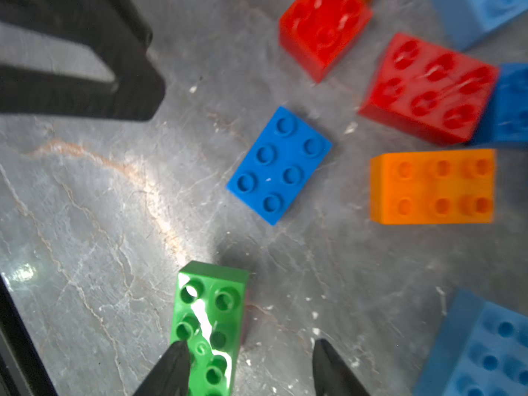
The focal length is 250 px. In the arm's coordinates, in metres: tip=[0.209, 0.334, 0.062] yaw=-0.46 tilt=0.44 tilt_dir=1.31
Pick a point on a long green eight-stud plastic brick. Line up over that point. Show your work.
Long green eight-stud plastic brick: at (223, 320)
Spot straight below the gripper: (260, 297)
Gap right in the picture ≈ -0.014 m
Gap up in the picture ≈ 0.003 m
Picture right, in the arm's axes = (cos(yaw), sin(yaw)) = (cos(-0.46), sin(-0.46)) = (0.896, -0.444)
Picture up, in the arm's axes = (-sin(yaw), cos(yaw)) = (0.444, 0.896)
Move = gap right × picture right + gap up × picture up = -0.014 × (0.896, -0.444) + 0.003 × (0.444, 0.896) = (-0.011, 0.009) m
Target = tip + move = (0.209, 0.334) + (-0.011, 0.009) = (0.198, 0.343) m
Length of the move = √((-0.011)² + 0.009²) = 0.014 m
Lined up before moving (within 0.02 m)? 0.014 < 0.02, so yes
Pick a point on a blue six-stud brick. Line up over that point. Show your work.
Blue six-stud brick: at (279, 164)
Spot straight below the gripper: (260, 297)
Gap right in the picture ≈ 0.011 m
Gap up in the picture ≈ 0.070 m
Picture right, in the arm's axes = (cos(yaw), sin(yaw)) = (cos(-0.46), sin(-0.46)) = (0.896, -0.444)
Picture up, in the arm's axes = (-sin(yaw), cos(yaw)) = (0.444, 0.896)
Move = gap right × picture right + gap up × picture up = 0.011 × (0.896, -0.444) + 0.070 × (0.444, 0.896) = (0.041, 0.058) m
Target = tip + move = (0.209, 0.334) + (0.041, 0.058) = (0.250, 0.392) m
Length of the move = √(0.041² + 0.058²) = 0.071 m
Lined up before moving (within 0.02 m)? 0.071 ≥ 0.02, so no
